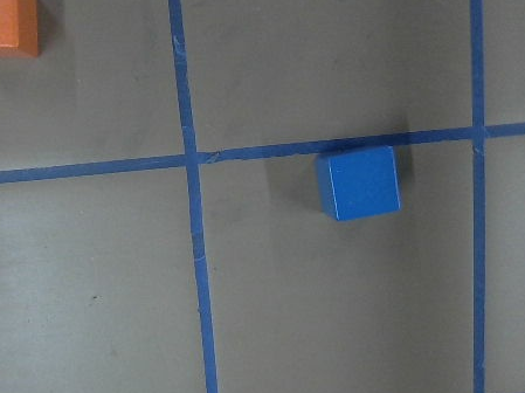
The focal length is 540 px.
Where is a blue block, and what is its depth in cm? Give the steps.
Position in the image: (358, 180)
Endpoints: (319, 188), (396, 179)
Size in pixels = √((396 - 319)² + (188 - 179)²) = 78 px
Real size ≈ 5.8 cm
Depth = focal length × real size / size in pixels = 540 × 5.8 / 78 = 40.2 cm
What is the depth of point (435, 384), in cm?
48.5
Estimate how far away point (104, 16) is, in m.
0.430
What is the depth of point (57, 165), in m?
0.449
